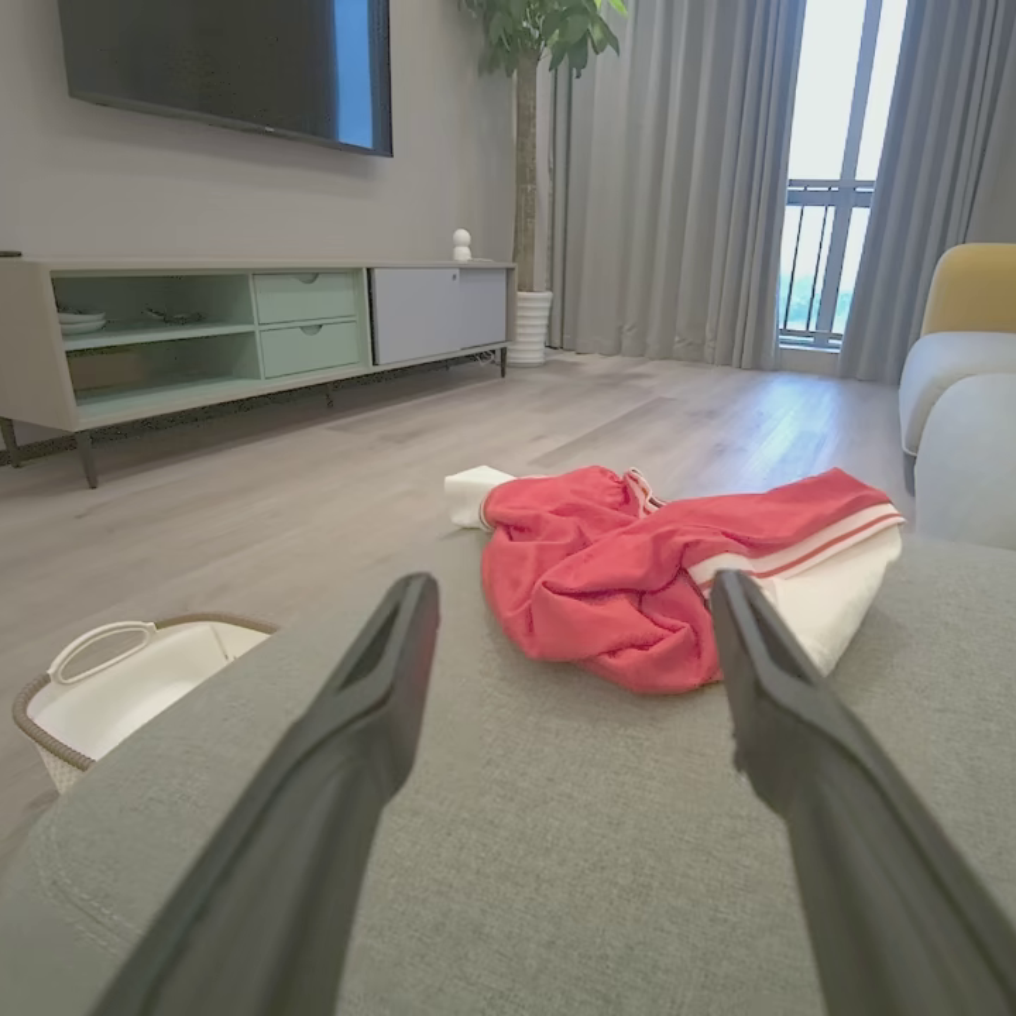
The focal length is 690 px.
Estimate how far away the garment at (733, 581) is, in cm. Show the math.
Physical size ~ 19.7 cm
Edge pixels: (485, 579), (877, 583)
Size in the image = sqrt((877 - 485)**2 + (583 - 579)**2) = 392 px
Depth = focal length * physical size / size in the image = 690 * 19.7 / 392 = 34.7 cm
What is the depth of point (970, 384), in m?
1.43
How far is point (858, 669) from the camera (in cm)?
32.8
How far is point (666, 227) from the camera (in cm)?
377.1
